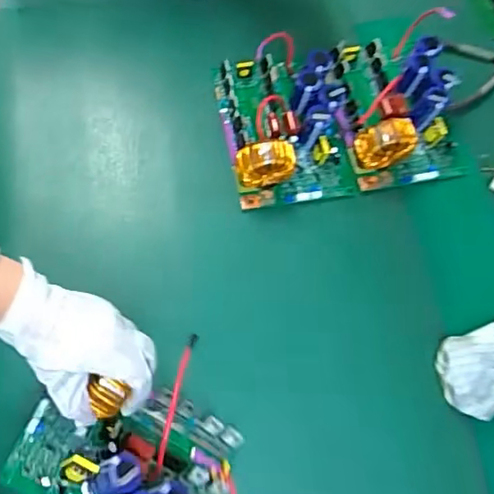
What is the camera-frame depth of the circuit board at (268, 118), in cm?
68.8
